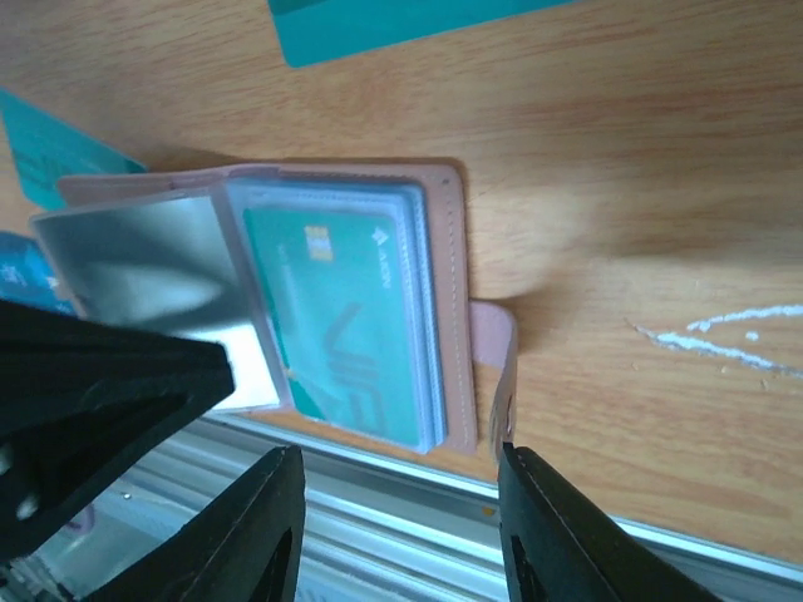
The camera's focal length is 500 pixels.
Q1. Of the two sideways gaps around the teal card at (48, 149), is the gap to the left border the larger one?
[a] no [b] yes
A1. [a] no

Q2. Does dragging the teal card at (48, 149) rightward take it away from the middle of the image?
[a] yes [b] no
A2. [b] no

